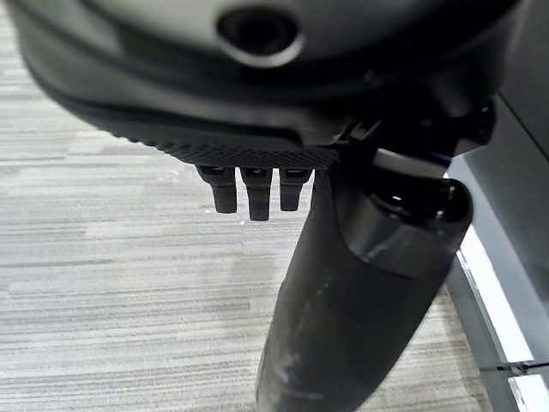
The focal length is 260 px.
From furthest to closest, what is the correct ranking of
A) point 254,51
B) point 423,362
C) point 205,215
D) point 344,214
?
point 205,215
point 423,362
point 344,214
point 254,51

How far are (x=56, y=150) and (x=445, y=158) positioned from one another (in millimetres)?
959

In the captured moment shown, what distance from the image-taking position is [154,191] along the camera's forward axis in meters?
0.668

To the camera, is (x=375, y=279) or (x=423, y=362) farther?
(x=423, y=362)

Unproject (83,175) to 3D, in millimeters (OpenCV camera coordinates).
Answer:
(-534, -107, 682)

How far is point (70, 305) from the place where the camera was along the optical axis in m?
0.529

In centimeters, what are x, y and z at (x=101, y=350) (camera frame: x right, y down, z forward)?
(-35.4, 25.7, 49.6)

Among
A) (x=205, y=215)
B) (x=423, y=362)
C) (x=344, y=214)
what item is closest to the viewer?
(x=344, y=214)

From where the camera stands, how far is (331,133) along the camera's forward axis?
64mm

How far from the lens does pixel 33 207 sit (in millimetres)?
629

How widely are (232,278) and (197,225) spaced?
0.160m

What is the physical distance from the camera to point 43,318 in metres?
0.516

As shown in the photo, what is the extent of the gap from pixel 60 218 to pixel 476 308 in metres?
0.957

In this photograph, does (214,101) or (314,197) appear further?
(314,197)

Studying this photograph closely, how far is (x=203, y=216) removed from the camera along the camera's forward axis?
0.640m

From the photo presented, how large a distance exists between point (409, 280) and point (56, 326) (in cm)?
68.9

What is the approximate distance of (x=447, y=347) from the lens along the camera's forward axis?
53.1 cm

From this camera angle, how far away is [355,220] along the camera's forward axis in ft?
0.220

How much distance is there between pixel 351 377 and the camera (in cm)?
8.7

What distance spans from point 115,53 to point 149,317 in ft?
1.933

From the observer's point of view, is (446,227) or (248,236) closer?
(446,227)

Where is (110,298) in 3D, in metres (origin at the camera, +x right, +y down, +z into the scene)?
(-0.367, 0.170, 0.541)

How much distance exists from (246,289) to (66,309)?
36.4 centimetres
